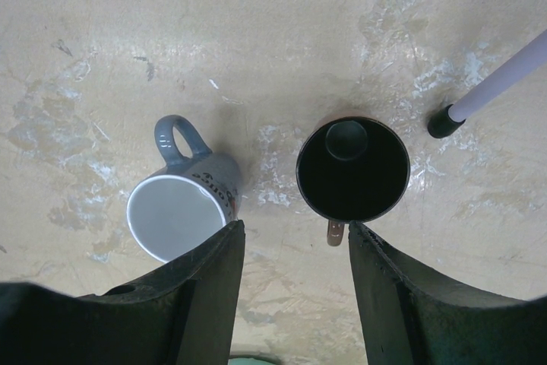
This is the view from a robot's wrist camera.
**Question:** Left of the end effector or right of it, where's the upright grey mug seen at 179,205?
**Answer:** Left.

**Question:** What is the fingertip distance to the upright dark mug seen at 352,169 (centimetres)?
**Answer:** About 13.8 cm.

**Question:** Compute the distance along the gripper's forward axis from the finger tips to the upright grey mug seen at 179,205. Use centimetres.
**Answer:** About 5.6 cm.

**Question:** Is the target, the tripod leg, left or right of where the fingers are?
**Answer:** Right.

**Question:** Question for the scene: gripper goes 16 cm ahead in its facing direction — is the tripod leg still beyond it? (Y/N)
**Answer:** N.

